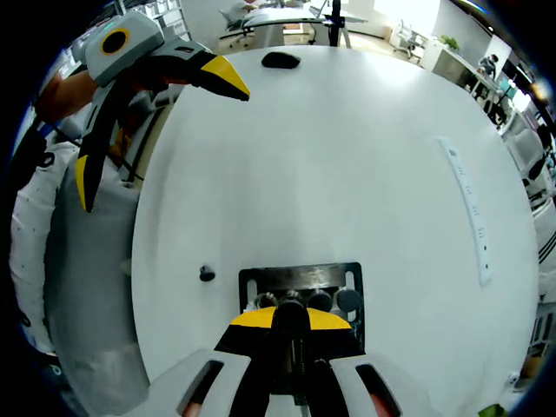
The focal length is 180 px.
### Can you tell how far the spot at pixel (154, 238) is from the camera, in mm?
217 millimeters

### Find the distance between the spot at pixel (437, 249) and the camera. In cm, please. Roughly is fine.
19 centimeters

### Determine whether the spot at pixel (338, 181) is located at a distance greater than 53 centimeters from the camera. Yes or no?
No

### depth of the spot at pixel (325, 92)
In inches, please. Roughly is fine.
11 inches

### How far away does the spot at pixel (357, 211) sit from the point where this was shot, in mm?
216 millimeters

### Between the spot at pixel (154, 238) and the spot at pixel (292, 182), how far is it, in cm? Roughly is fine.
21 centimeters

